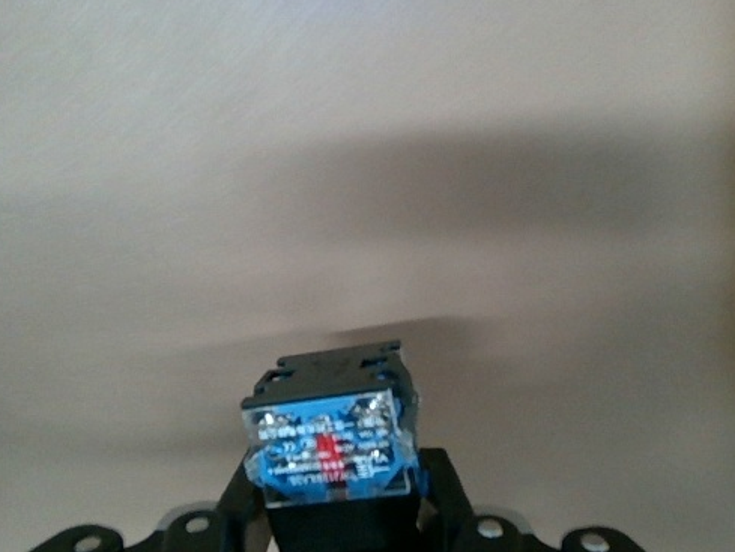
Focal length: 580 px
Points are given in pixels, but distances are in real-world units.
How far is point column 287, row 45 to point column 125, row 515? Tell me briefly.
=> About 15.9 cm.
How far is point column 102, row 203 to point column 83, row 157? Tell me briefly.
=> About 1.4 cm.
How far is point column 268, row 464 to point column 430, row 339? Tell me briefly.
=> About 6.9 cm.
